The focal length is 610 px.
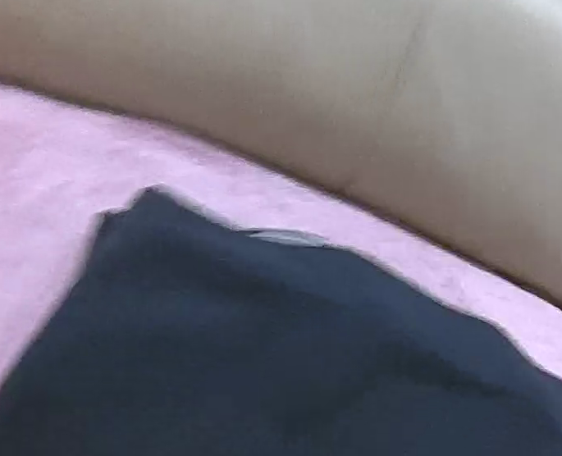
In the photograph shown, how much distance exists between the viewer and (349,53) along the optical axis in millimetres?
580

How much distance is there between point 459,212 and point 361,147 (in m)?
0.133

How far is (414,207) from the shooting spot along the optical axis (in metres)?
0.646

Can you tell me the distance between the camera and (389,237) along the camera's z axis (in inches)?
21.97

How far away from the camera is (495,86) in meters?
0.609

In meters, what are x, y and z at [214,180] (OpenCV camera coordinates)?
(-0.054, -0.040, 0.505)

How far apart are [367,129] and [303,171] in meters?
0.078

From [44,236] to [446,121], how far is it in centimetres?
42.3

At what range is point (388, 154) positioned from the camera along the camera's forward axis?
62.0 centimetres

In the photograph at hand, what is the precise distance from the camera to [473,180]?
25.05 inches

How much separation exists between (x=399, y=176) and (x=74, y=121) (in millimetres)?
324

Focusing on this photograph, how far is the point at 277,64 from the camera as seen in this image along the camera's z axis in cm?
57.6

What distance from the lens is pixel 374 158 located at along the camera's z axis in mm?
622

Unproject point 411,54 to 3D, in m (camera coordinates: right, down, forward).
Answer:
(0.129, -0.177, 0.587)

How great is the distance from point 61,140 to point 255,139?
20.8 centimetres

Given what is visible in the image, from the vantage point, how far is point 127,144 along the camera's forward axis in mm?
494

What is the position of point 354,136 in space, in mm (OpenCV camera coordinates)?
(73, -93, 610)

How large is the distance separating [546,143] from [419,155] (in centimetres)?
15.2
